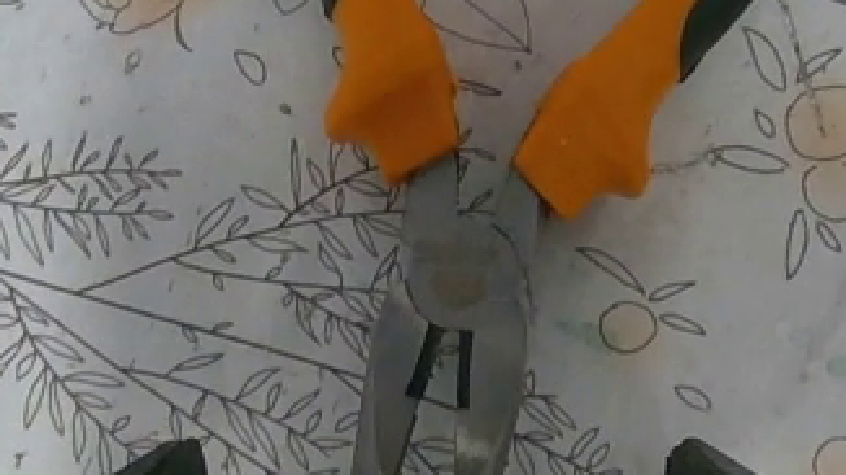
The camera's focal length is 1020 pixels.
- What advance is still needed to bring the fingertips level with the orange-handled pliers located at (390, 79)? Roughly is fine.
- 3 cm
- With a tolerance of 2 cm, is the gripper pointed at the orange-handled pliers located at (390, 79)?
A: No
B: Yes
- A
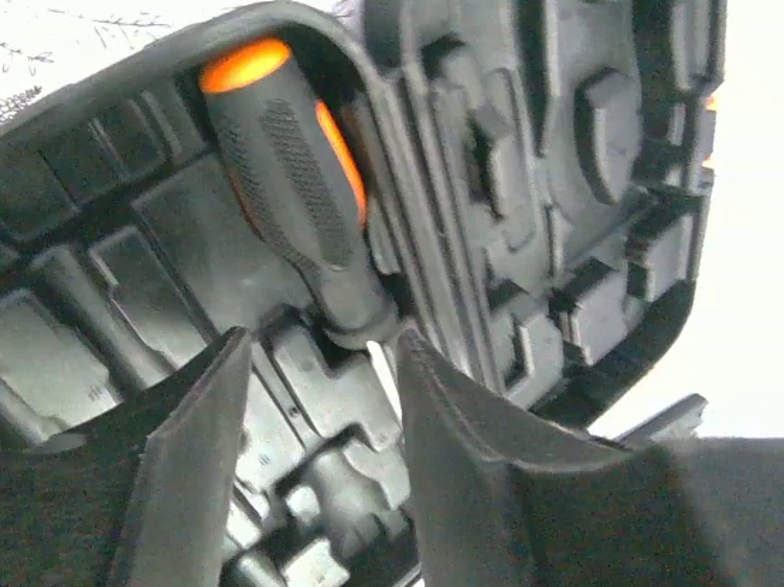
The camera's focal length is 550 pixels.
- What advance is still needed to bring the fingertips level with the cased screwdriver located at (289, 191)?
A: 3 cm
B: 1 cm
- A
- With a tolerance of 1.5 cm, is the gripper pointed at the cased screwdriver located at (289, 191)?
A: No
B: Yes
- A
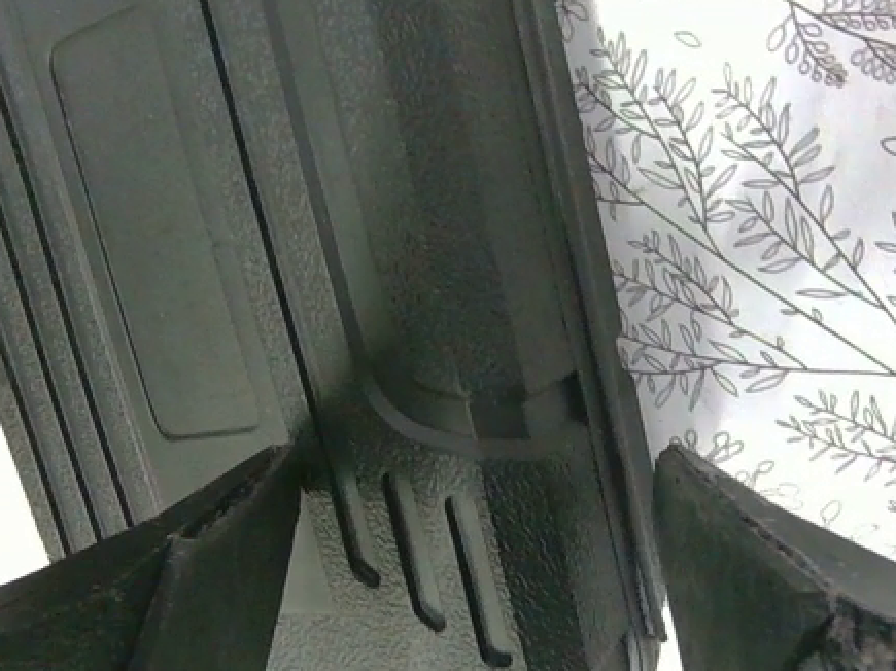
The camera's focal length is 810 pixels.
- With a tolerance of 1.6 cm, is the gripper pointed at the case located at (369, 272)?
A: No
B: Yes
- A
